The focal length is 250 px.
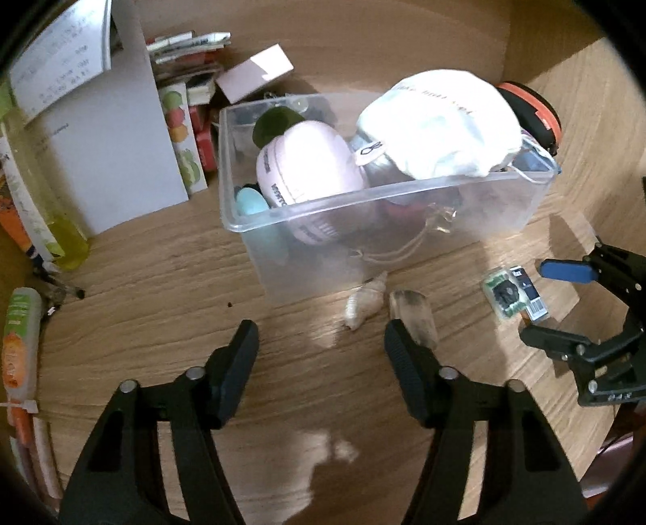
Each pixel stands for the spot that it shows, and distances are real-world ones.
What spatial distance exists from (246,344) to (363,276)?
0.270ft

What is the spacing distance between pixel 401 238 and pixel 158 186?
20.7 centimetres

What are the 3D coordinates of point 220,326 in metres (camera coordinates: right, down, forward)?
(-0.060, 0.037, 0.135)

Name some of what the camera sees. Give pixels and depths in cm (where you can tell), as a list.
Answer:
- small blurred block (412, 317): 13.0 cm
- pale shell (363, 303): 13.6 cm
- pink round case (311, 166): 9.7 cm
- yellow-green bottle (49, 210)
- white drawstring bag (440, 125): 10.7 cm
- orange-and-green tube (18, 335)

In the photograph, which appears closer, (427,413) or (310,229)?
(427,413)

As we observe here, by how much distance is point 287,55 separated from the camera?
0.221m

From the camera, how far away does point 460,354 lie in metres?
0.126

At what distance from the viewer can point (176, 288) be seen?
14.9 cm

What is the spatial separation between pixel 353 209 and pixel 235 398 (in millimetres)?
84

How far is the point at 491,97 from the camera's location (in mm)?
93

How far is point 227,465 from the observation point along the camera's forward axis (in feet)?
0.284

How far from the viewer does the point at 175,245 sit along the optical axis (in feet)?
0.566

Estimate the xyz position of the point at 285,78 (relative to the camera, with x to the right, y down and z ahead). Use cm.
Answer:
(-4.3, -21.5, 22.9)

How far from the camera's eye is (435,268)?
0.164 meters

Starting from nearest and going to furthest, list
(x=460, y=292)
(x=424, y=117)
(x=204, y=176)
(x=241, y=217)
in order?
(x=241, y=217), (x=424, y=117), (x=460, y=292), (x=204, y=176)

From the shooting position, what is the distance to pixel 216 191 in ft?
0.702

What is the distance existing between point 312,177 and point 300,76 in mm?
252

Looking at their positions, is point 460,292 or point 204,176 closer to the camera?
point 460,292
